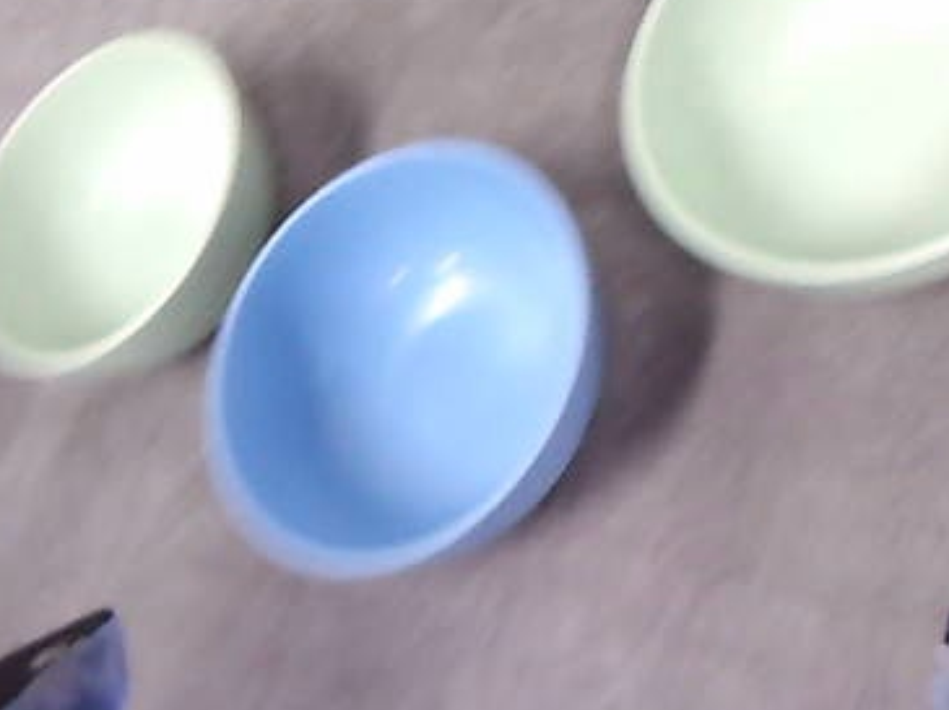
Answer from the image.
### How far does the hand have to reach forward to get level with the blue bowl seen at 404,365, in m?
0.285 meters

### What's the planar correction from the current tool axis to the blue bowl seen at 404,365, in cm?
4.7 centimeters to the left, then 6.4 centimeters down

